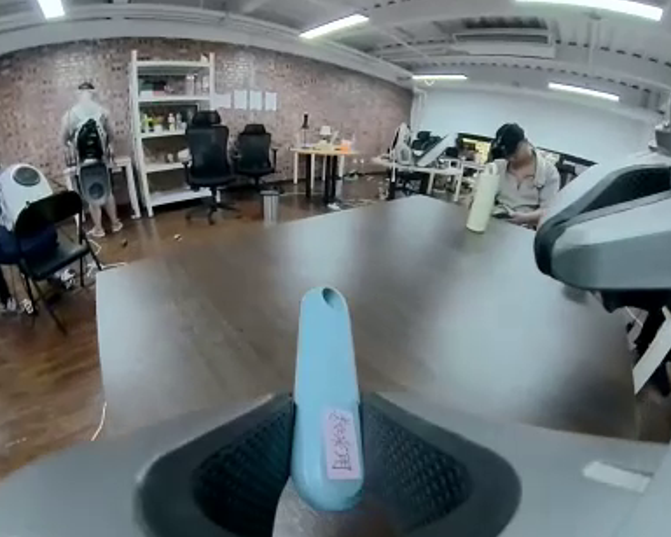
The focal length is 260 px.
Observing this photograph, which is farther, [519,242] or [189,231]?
[189,231]

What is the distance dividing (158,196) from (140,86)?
1456 mm

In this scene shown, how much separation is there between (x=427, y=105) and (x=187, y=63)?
5540mm

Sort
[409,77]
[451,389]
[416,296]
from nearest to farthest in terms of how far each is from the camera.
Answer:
[451,389], [416,296], [409,77]

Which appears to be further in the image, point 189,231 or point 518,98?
point 518,98

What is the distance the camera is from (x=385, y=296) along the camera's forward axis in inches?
17.12

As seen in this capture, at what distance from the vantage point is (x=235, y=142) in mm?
3995

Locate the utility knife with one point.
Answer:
[327,411]

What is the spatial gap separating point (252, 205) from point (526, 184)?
323.2 cm

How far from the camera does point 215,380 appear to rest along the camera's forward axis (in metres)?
0.261

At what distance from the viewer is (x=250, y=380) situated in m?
0.269

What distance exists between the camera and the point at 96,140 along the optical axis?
6.395 ft

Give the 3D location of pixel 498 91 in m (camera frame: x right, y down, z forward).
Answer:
(3.601, -3.874, 4.651)

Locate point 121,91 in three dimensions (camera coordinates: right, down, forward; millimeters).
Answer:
(-2758, -2307, 2457)

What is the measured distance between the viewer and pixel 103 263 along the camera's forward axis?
1882mm

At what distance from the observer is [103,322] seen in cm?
30.2

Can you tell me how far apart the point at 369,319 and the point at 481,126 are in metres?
6.720

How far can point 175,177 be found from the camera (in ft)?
11.464
